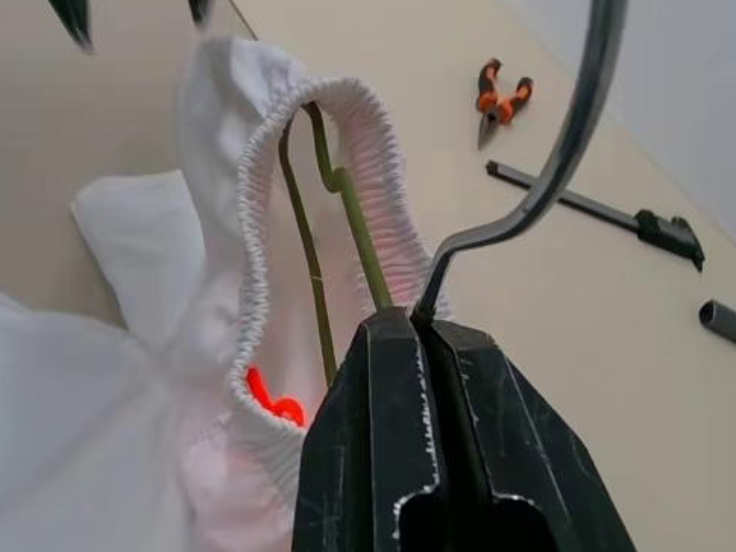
**Question:** For the spot at pixel [79, 243] and the spot at pixel [140, 411], whose distance to the camera is larger?
**Answer:** spot at pixel [79, 243]

**Question:** Give the depth of the spot at pixel [56, 466] relative to the camera. (Unit: cm) Digits only.
**Answer:** 24.4

**Question:** From where this photo was taken, how far away is the spot at pixel [131, 473] (cm)? Digits only.
**Answer:** 25.0

